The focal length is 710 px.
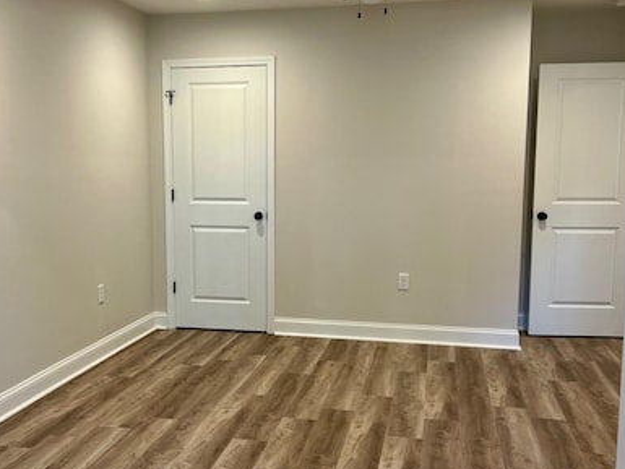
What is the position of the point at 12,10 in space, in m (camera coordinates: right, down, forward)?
(-1.60, -1.20, 3.70)

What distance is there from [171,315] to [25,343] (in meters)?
1.90

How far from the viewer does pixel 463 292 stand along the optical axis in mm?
5371

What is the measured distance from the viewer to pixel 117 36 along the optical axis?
196 inches

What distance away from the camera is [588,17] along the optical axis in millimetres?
5691

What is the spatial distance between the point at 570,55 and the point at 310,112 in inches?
82.0

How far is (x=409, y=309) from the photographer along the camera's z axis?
5.46 m

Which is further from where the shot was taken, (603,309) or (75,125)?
(603,309)

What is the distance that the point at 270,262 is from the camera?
18.3ft

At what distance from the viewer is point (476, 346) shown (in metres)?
5.35

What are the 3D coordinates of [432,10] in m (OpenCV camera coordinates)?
(0.85, -1.59, 5.20)

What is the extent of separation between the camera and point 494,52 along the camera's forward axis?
5.16 metres

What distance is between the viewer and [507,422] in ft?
12.4

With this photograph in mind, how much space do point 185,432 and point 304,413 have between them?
68cm

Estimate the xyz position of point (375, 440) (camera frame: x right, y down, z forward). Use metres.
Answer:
(0.31, 1.02, 3.50)

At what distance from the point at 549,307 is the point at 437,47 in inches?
85.6

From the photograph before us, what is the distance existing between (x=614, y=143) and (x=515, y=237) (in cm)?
108

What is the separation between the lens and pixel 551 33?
18.8ft

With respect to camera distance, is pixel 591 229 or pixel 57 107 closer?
pixel 57 107

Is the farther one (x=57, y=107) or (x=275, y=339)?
(x=275, y=339)

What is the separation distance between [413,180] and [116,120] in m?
2.22
